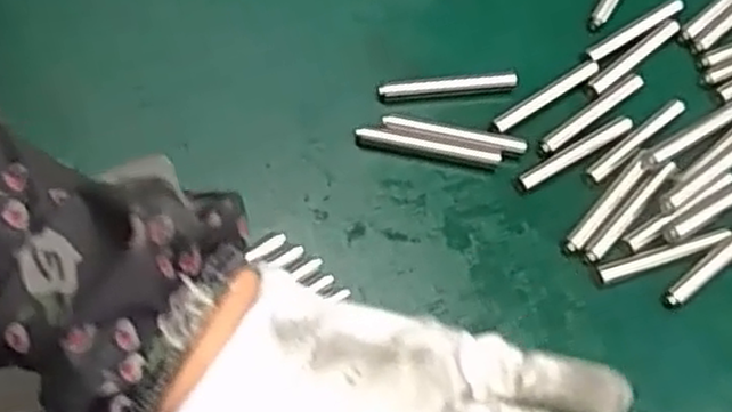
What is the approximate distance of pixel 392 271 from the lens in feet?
1.08

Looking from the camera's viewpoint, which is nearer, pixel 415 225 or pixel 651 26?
pixel 415 225

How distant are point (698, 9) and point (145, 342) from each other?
299mm

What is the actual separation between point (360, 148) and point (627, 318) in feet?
0.40

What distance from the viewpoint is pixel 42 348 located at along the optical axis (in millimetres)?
243

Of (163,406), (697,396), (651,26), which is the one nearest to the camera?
(163,406)

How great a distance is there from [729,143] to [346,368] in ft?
0.67

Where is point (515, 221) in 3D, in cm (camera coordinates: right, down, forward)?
(5.9, 0.6, 34.3)

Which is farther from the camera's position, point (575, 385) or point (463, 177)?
point (463, 177)

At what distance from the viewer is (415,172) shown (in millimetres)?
351

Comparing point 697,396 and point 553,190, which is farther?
point 553,190

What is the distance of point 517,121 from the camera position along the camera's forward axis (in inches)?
14.27

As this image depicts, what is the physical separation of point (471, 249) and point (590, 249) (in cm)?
4.5

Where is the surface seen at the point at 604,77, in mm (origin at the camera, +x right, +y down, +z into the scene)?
(103, -56, 376)

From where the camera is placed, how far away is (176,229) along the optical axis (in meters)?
0.24

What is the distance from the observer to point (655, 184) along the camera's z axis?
0.35m

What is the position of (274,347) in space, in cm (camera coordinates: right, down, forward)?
(-2.6, 4.0, 24.9)

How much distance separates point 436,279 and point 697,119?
0.14m

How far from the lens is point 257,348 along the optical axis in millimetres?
246

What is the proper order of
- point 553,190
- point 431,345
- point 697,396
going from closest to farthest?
1. point 431,345
2. point 697,396
3. point 553,190

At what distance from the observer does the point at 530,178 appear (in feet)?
1.15

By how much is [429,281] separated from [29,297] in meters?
0.15

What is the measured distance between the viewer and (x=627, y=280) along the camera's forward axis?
335 millimetres
